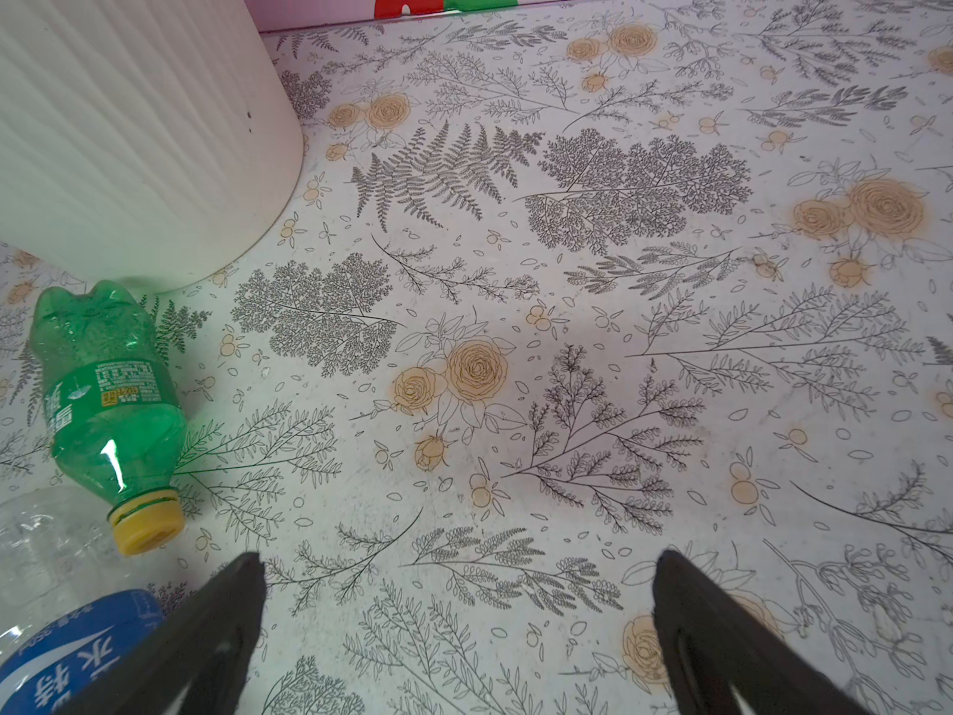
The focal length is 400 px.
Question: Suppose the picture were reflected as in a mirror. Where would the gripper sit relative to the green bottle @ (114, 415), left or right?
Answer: Left

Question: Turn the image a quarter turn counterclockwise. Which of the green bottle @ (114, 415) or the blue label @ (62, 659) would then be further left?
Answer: The green bottle

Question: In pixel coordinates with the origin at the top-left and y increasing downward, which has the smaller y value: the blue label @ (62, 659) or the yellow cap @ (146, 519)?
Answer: The yellow cap

